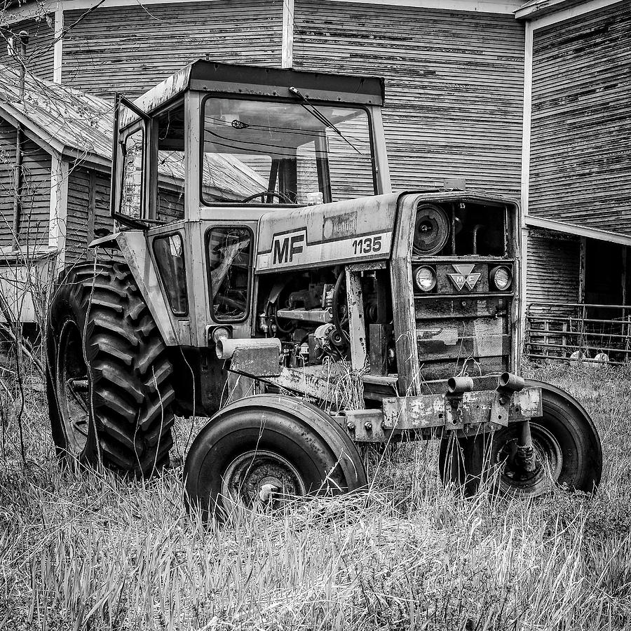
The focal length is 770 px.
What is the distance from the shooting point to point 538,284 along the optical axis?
16.7 meters

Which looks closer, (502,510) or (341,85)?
(502,510)

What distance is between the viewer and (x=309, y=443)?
11.3 feet

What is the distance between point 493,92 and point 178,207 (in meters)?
12.8

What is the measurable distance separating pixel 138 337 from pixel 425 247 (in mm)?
1938

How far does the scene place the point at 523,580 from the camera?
283 cm

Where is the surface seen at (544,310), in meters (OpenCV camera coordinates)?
(4.93, -0.11, 16.69)

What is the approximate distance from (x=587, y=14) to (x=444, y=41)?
9.41 ft

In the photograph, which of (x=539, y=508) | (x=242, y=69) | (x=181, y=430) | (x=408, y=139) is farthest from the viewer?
(x=408, y=139)

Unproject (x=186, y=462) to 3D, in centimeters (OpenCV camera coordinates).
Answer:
(-63, 71, 377)

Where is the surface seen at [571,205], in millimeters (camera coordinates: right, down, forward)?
(5298, -2289, 16062)

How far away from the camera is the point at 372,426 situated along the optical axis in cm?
364

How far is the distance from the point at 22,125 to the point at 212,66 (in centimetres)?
914

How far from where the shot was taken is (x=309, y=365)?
4.36 metres

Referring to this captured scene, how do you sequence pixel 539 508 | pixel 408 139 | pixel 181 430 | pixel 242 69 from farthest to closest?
pixel 408 139 → pixel 181 430 → pixel 242 69 → pixel 539 508

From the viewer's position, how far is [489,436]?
13.9ft

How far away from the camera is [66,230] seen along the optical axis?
40.7 feet

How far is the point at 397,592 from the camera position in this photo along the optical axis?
2.64 meters

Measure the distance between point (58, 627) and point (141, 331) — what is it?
2623 millimetres

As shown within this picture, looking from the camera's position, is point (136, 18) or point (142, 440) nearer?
point (142, 440)

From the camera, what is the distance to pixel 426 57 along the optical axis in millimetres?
15797

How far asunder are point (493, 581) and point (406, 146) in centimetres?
1387

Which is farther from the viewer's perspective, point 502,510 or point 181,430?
point 181,430
